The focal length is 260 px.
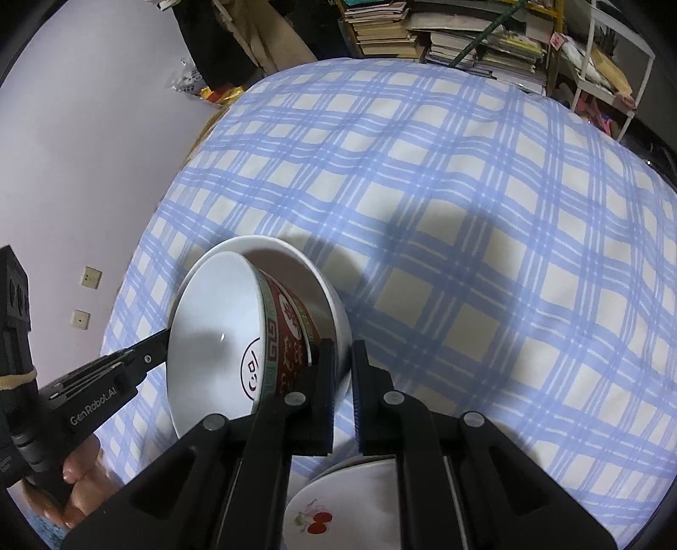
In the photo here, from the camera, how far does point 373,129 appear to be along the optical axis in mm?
212

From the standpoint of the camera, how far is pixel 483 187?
0.529 feet

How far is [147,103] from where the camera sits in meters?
0.623

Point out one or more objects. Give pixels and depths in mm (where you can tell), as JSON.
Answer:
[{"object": "white cherry-print plate", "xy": [322, 507]}, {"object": "pale wall", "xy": [85, 147]}, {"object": "blue-checked tablecloth", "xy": [464, 212], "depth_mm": 161}, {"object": "white outer bowl", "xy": [296, 257], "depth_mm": 143}, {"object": "smaller bowl", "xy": [212, 339], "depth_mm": 160}]

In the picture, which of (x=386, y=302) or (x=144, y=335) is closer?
(x=386, y=302)

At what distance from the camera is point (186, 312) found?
152mm

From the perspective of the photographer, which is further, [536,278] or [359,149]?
[359,149]

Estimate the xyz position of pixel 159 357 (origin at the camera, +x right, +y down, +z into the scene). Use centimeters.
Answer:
(-12.0, 5.2, 14.1)

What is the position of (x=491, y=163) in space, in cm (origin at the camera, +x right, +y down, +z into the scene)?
(12.0, -9.1, 16.4)

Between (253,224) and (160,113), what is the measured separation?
992mm

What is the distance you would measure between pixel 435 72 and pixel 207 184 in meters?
0.299

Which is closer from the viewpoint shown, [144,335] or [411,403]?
[411,403]

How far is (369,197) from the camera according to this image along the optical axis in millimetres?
191

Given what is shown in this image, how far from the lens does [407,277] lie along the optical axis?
0.164 metres

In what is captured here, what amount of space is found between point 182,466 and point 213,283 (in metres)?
0.114

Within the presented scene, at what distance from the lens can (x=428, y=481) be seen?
44 millimetres

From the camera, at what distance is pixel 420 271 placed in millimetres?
162

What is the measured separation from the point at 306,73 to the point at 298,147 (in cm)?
17.5
